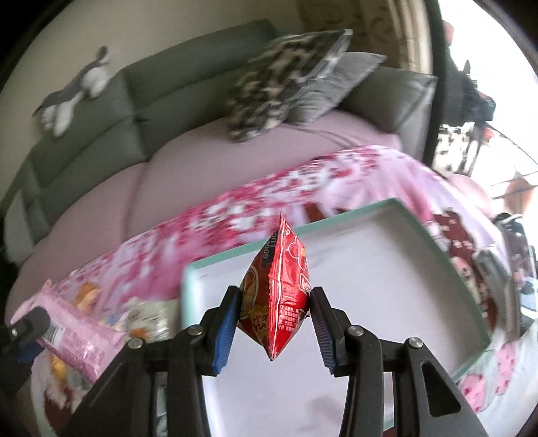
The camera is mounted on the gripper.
Can you see whether the red snack packet or the tray is farther from the camera? Tell me briefly.
The tray, I'd say.

Quick check: the red snack packet wider than 1.7 cm? Yes or no?
Yes

